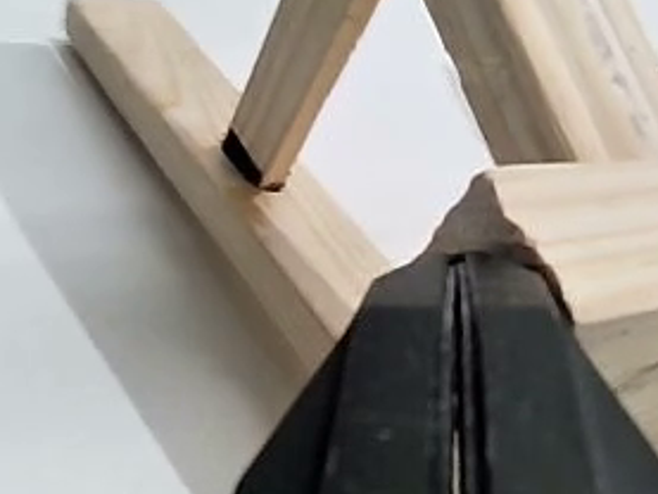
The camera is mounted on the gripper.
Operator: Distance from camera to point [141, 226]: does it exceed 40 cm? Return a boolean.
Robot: False
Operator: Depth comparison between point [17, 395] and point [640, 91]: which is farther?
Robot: Point [17, 395]
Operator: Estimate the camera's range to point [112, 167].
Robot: 27.6 cm
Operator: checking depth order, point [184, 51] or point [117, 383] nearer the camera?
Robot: Point [117, 383]
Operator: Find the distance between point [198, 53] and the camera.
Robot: 29.7 cm
